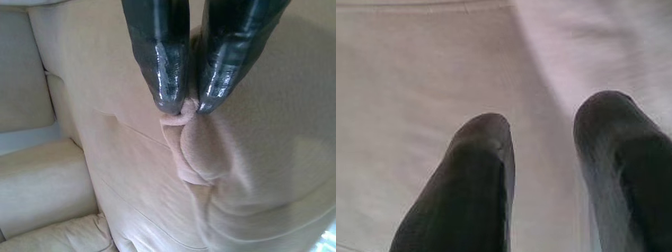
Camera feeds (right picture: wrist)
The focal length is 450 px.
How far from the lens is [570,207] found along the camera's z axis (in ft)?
1.29

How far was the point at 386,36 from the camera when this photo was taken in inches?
12.04

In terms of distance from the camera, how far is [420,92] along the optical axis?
1.061ft

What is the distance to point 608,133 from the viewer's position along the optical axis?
8.1 cm

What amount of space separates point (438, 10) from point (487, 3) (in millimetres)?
39

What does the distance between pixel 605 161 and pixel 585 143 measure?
1.2 centimetres

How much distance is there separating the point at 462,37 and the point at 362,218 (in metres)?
0.28

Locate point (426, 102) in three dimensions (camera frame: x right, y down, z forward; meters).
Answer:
(-0.056, -0.017, 0.326)

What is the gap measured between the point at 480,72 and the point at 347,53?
0.385 ft

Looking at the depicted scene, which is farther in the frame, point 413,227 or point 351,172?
point 351,172

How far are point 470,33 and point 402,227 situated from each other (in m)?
0.21

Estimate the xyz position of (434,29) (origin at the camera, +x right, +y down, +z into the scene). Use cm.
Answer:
(-4.4, -6.1, 28.1)

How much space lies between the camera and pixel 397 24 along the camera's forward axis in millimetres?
294

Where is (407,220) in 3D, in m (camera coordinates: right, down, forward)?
(-0.014, 0.014, 0.070)

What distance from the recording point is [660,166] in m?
0.07

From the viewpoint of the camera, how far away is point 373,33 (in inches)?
12.24

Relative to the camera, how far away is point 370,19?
0.30 meters

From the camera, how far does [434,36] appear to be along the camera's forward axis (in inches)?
11.24

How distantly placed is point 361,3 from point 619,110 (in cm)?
25.7
